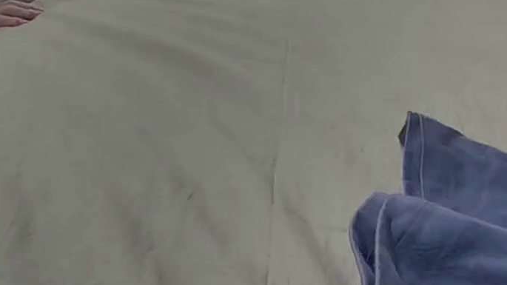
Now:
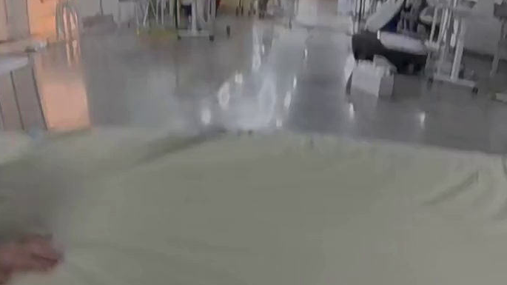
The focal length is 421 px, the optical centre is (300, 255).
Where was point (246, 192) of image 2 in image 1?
out of view
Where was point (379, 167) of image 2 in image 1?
out of view
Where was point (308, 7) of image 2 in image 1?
out of view
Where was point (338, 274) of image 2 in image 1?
[368, 19]
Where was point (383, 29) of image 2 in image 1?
out of view
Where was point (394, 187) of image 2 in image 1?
out of view
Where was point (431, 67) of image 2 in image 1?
out of view
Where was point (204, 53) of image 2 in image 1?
out of view
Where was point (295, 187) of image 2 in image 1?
out of view
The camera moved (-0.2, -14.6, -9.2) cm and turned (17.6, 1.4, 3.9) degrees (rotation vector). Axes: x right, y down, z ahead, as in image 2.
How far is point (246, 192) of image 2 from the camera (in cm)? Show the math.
Match in image 1: out of view, so can't triangulate
Depth by eye ≈ 70.4 cm
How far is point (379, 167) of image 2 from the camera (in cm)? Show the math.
Match in image 1: out of view, so can't triangulate
Depth by eye ≈ 82.2 cm
